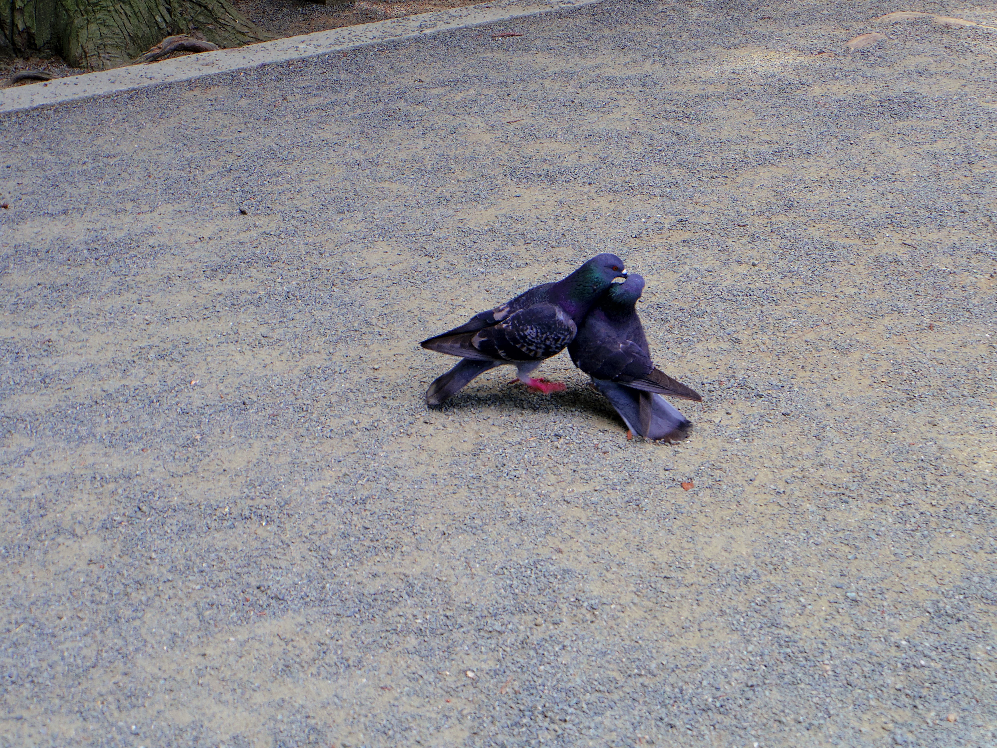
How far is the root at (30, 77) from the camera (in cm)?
422.7
